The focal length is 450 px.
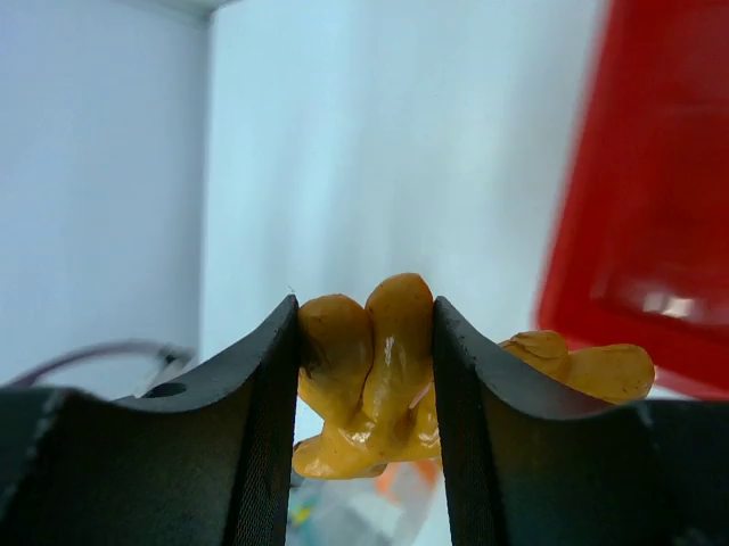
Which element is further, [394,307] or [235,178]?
[235,178]

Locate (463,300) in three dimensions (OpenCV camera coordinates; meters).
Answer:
(0.093, 0.057, 0.465)

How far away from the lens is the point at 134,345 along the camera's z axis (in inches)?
33.31

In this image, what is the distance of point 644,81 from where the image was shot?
35.1 centimetres

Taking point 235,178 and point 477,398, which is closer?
point 477,398

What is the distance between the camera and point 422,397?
0.149 meters

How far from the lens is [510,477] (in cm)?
6.2

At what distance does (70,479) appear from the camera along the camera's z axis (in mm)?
36

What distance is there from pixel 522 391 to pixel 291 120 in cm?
60.6

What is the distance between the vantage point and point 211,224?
770mm

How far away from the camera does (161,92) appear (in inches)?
32.37

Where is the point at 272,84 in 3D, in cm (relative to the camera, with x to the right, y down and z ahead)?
(-14.2, -22.6, 65.2)

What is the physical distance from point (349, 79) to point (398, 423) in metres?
0.486

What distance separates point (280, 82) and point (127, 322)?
52.9cm

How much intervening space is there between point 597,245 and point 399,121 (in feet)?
0.823

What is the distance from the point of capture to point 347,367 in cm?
13.7

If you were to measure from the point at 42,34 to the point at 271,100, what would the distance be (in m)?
0.362

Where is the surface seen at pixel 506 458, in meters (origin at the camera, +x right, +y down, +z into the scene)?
(0.019, 0.031, 0.064)

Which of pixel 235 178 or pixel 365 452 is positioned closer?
pixel 365 452

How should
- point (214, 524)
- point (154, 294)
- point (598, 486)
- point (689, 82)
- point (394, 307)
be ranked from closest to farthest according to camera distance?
point (598, 486), point (214, 524), point (394, 307), point (689, 82), point (154, 294)

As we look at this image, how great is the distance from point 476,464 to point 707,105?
355mm

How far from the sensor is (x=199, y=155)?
89.3 centimetres

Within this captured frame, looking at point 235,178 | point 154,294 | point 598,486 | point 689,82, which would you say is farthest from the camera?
point 154,294
